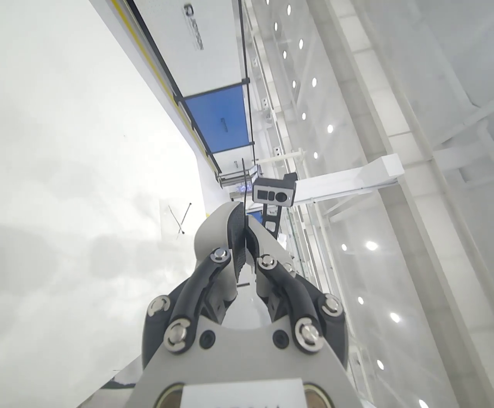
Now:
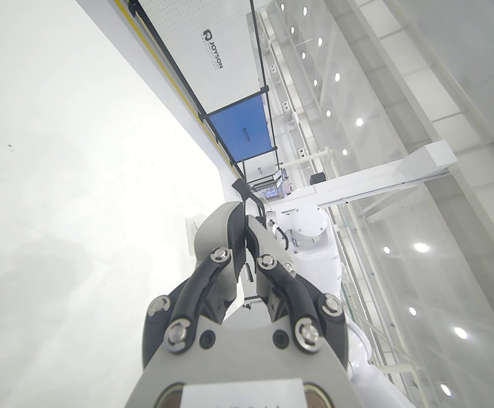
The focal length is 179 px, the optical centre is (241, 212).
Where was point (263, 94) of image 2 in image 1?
[244, 86]
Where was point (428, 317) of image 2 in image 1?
[372, 305]
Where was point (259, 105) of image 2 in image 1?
[240, 97]
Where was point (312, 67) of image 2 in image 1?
[292, 68]
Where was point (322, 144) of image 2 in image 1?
[296, 145]
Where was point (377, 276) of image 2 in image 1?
[333, 270]
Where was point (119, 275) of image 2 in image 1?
[84, 253]
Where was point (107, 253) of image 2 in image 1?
[71, 227]
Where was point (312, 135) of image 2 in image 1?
[288, 135]
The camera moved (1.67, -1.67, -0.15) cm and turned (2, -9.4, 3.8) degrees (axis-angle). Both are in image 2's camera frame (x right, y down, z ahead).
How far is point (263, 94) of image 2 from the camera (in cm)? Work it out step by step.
In image 1: (244, 86)
Lens distortion: small
Corrected for the turn = (244, 86) rotated by (-2, 9.4, -3.8) degrees = (265, 93)
Disparity in x = 265 − 263 = 2 px, too small to triangulate
Depth ≈ 236.7 cm
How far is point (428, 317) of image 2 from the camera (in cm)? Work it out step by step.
In image 1: (372, 305)
Lens distortion: too large to triangulate
Depth ≈ 268.1 cm
